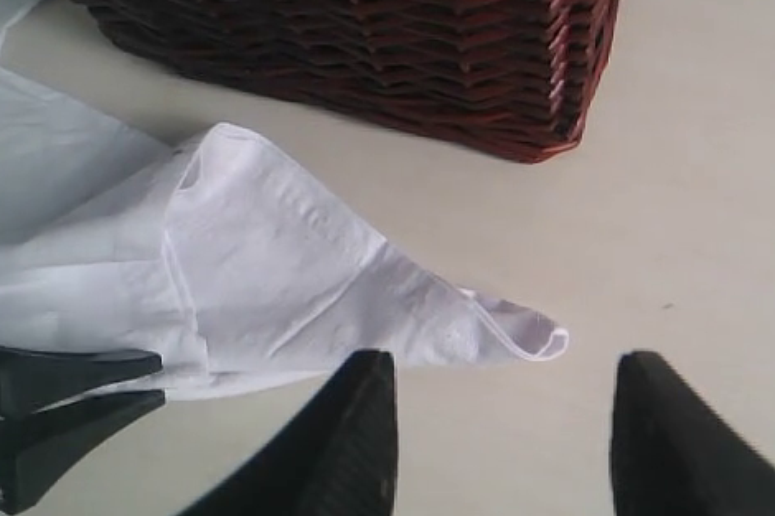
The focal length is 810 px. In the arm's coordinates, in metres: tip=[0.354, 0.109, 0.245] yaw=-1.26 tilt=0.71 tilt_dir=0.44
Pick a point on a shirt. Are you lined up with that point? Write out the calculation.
Shirt: at (225, 249)
Where the gripper would land if it went straight down: (555, 457)
Offset right in the picture ≈ -0.170 m
Offset up in the picture ≈ 0.100 m
Picture right, in the arm's axes = (cos(yaw), sin(yaw)) = (cos(-1.26), sin(-1.26)) = (0.306, -0.952)
Picture up, in the arm's axes = (-sin(yaw), cos(yaw)) = (0.952, 0.306)
Move = offset right × picture right + offset up × picture up = -0.170 × (0.306, -0.952) + 0.100 × (0.952, 0.306) = (0.043, 0.192) m
Goal = tip + move = (0.354, 0.109) + (0.043, 0.192) = (0.397, 0.301) m
Length of the move = √(0.043² + 0.192²) = 0.197 m
Lined up (within 0.02 m)? 0.197 ≥ 0.02, so no
